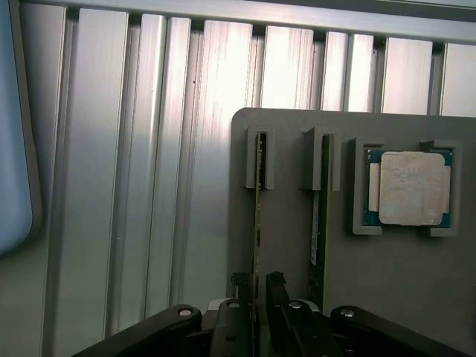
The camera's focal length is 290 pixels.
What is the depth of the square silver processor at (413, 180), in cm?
17.1
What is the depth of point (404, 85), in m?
0.190
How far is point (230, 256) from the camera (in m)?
0.183
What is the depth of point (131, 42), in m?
0.189
